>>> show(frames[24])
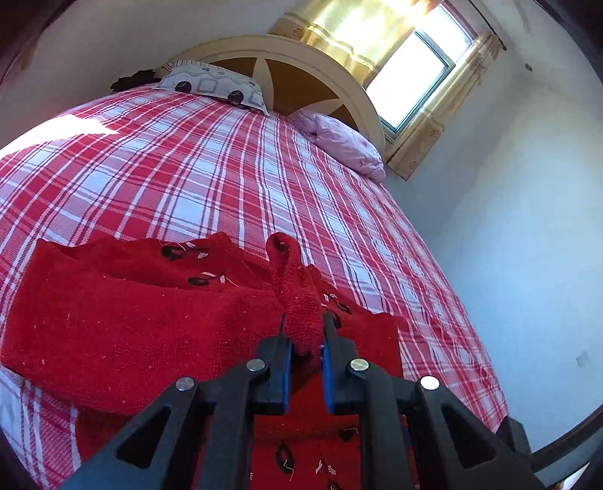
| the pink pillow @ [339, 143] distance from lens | 109.1 centimeters |
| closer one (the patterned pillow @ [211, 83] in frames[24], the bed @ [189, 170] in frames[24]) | the bed |
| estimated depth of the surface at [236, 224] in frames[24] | 32.8 centimeters |
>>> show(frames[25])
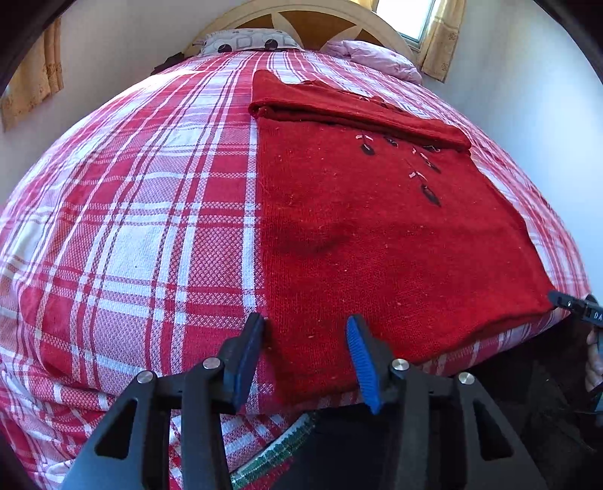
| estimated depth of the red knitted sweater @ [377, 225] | 16.1 centimeters |
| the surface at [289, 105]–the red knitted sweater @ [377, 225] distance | 20.4 centimeters |
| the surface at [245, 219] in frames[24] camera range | 35.1 centimeters |
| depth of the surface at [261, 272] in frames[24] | 28.6 centimeters |
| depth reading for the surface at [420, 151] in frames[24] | 156.5 centimeters |
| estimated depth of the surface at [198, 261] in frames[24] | 24.0 centimeters |
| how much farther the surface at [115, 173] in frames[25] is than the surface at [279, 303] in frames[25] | 4.1 centimeters |
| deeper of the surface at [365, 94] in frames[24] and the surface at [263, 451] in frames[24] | the surface at [365, 94] in frames[24] |
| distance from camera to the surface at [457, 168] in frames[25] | 26.9 centimeters |
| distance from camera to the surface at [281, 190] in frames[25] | 16.8 centimeters |
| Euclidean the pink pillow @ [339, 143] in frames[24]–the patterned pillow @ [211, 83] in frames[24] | 72.0 centimeters |
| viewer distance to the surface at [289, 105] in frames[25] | 24.7 centimeters |
